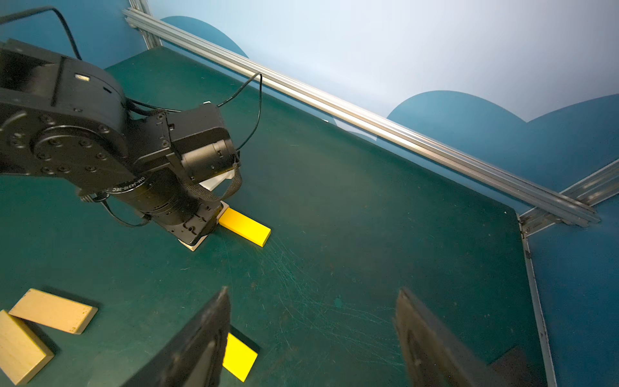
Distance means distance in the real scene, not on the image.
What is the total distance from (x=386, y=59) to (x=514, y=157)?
339 millimetres

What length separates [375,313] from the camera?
36.0cm

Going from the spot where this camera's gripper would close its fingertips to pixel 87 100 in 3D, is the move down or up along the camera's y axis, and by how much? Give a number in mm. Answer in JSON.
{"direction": "up", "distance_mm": 106}

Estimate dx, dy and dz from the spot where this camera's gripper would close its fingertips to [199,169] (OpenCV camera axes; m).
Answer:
(-0.118, -0.068, 0.139)

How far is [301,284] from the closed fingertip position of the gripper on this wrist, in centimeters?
29.3

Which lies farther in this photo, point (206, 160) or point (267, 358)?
point (267, 358)

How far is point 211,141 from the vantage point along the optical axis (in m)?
0.23

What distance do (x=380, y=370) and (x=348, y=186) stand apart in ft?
1.04

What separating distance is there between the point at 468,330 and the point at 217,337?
0.46m

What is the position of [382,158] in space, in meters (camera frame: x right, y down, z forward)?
(0.197, -0.070, 0.581)

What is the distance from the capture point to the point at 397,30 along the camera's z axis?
0.42 m

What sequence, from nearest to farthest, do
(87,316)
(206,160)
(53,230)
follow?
1. (206,160)
2. (87,316)
3. (53,230)

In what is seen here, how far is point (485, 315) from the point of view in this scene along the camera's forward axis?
15.16 inches

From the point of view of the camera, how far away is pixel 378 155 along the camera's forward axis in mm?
585

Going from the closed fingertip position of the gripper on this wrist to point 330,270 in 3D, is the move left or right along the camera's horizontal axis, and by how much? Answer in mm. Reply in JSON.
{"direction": "right", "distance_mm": 40}

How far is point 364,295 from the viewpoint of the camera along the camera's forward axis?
0.37 metres

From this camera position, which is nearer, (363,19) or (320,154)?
(363,19)

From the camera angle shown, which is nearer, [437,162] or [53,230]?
[53,230]

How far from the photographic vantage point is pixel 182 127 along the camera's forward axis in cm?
21.6

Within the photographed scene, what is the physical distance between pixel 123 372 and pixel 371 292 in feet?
1.20

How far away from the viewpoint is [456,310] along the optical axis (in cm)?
38.3

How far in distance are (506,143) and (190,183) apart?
596 mm

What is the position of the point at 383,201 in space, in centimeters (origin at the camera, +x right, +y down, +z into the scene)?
(17.3, 3.1, 50.0)

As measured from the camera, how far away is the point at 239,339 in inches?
12.34

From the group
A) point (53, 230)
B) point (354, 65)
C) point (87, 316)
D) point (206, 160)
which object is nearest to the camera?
point (206, 160)

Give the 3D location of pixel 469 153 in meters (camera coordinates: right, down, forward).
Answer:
(0.373, -0.071, 0.502)

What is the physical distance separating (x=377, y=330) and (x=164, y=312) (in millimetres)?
326
